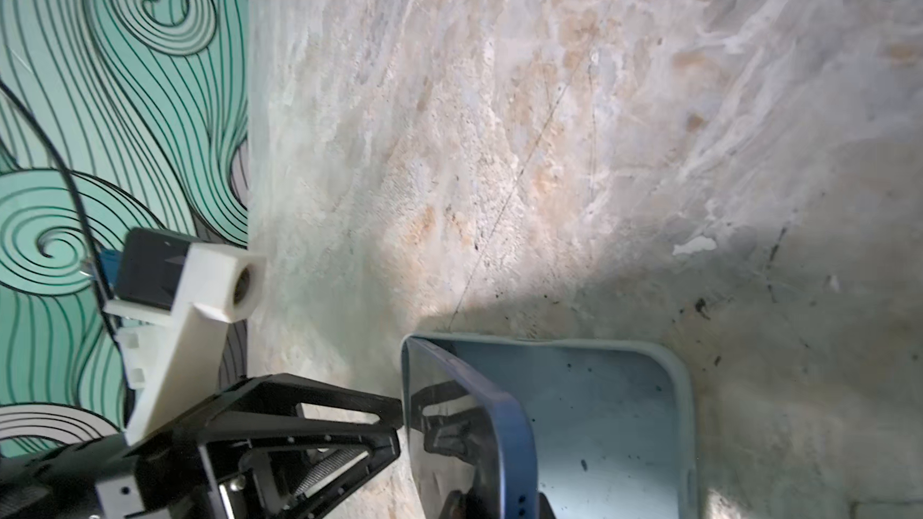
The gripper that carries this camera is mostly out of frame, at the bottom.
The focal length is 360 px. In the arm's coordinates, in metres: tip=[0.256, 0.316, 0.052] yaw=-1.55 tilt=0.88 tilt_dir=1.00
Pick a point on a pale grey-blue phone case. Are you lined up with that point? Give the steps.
Pale grey-blue phone case: pixel (609, 434)
Where the gripper would land if lowered straight down: (587, 455)
Offset right in the image ≈ 0.008 m
Offset up in the image ≈ 0.010 m
Image right, in the arm's axes = (cos(yaw), sin(yaw)) = (cos(-1.55), sin(-1.55)) = (0.021, -1.000)
Image up, in the arm's axes = (-sin(yaw), cos(yaw)) = (1.000, 0.021)
Move = offset right × image right + offset up × image up = 0.008 × (0.021, -1.000) + 0.010 × (1.000, 0.021) = (0.010, -0.008) m
Target = tip + move = (0.256, 0.316) + (0.010, -0.008) = (0.266, 0.308) m
Length of the move = √(0.010² + (-0.008)²) = 0.013 m
Lined up (within 0.02 m)? 0.013 < 0.02, so yes
